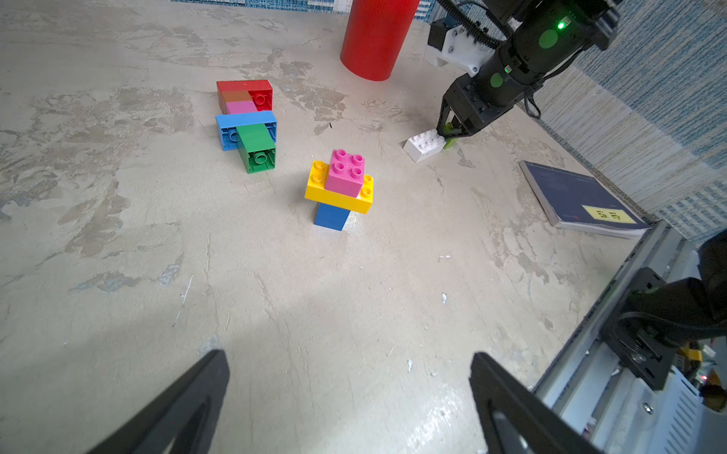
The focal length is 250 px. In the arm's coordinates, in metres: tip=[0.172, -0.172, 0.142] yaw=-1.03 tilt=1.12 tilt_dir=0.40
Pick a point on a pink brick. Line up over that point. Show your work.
Pink brick: pixel (344, 182)
Going straight down, the gripper lands at: (307, 391)
Gap right in the image ≈ 0.008 m
Gap up in the image ≈ 0.138 m
Image right, in the arm's axes = (cos(yaw), sin(yaw)) = (cos(-1.03), sin(-1.03)) = (0.515, -0.857)
Image up, in the arm's axes = (-sin(yaw), cos(yaw)) = (0.857, 0.515)
Move = gap right × image right + gap up × image up = 0.008 × (0.515, -0.857) + 0.138 × (0.857, 0.515) = (0.122, 0.064) m
Goal = tip + move = (0.172, -0.172) + (0.122, 0.064) = (0.294, -0.108) m
Length of the move = √(0.122² + 0.064²) = 0.138 m
Already lined up (within 0.02 m)? 0.138 ≥ 0.02, so no
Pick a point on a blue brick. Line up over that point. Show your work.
Blue brick: pixel (331, 216)
Going straight down, the gripper lands at: (307, 391)
Gap right in the image ≈ 0.008 m
Gap up in the image ≈ 0.141 m
Image right, in the arm's axes = (cos(yaw), sin(yaw)) = (cos(-1.03), sin(-1.03)) = (0.515, -0.857)
Image up, in the arm's axes = (-sin(yaw), cos(yaw)) = (0.857, 0.515)
Move = gap right × image right + gap up × image up = 0.008 × (0.515, -0.857) + 0.141 × (0.857, 0.515) = (0.125, 0.066) m
Goal = tip + move = (0.172, -0.172) + (0.125, 0.066) = (0.297, -0.106) m
Length of the move = √(0.125² + 0.066²) = 0.141 m
Already lined up (within 0.02 m)? 0.141 ≥ 0.02, so no
